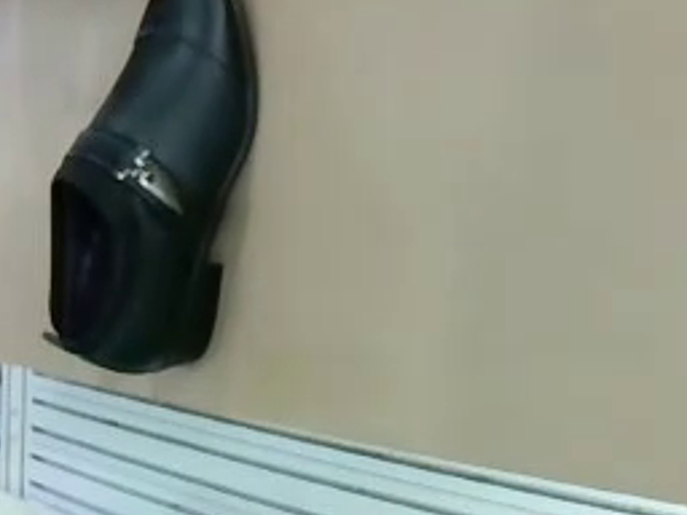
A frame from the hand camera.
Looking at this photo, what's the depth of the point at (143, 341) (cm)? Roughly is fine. Estimated at 58 centimetres.
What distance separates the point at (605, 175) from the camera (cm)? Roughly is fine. Roughly 46 centimetres from the viewpoint.
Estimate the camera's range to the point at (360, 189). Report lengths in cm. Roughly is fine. Approximately 55 centimetres.
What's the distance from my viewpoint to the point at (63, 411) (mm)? It's roughly 963 millimetres from the lens.
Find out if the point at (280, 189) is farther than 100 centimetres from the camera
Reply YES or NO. NO.
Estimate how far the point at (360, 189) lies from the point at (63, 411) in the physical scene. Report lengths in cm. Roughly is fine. Just about 55 centimetres.
